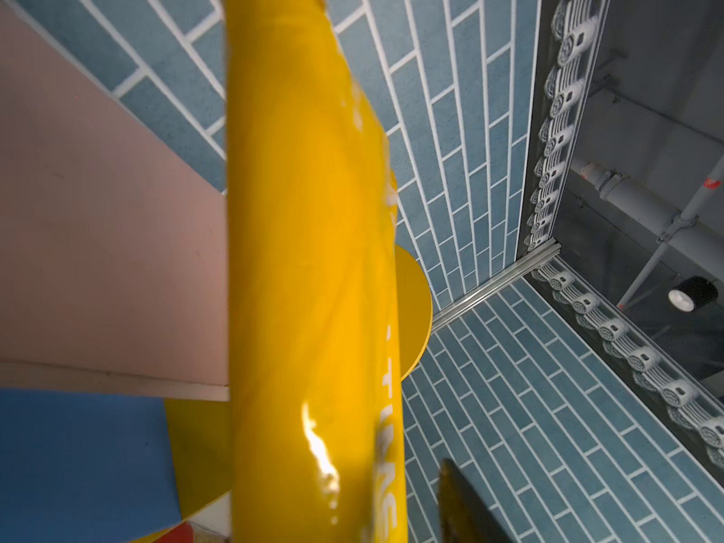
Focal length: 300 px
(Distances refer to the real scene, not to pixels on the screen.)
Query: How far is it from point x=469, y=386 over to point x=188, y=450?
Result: 64.3 centimetres.
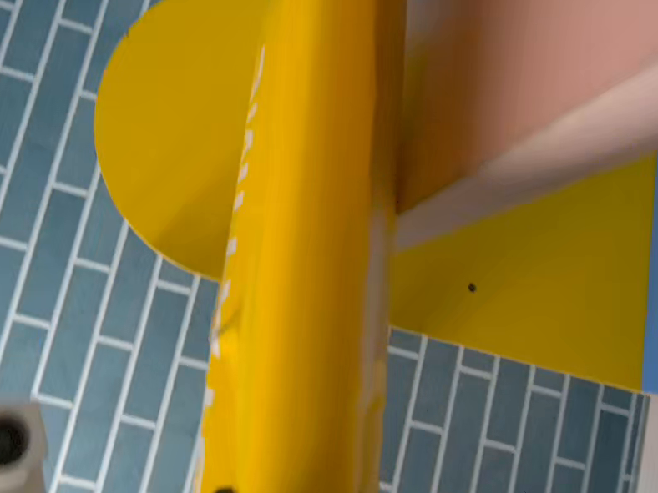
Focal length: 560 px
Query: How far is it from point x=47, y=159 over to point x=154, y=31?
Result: 24.9 centimetres.
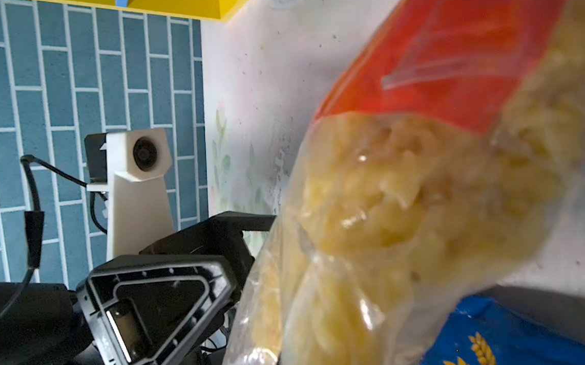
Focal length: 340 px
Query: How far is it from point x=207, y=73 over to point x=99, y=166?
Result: 44.9 centimetres.
